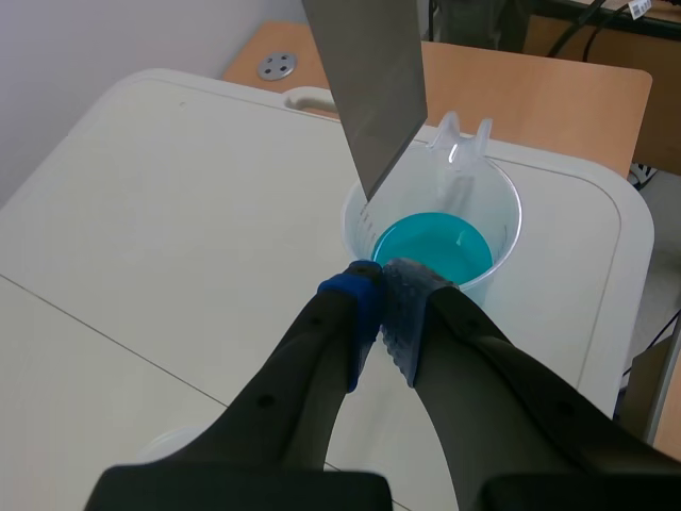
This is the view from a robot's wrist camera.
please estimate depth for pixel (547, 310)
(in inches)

about 10.7 inches

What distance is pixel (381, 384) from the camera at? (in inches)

about 10.8 inches

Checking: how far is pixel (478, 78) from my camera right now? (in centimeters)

about 67.6 centimeters

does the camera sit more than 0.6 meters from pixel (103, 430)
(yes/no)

no

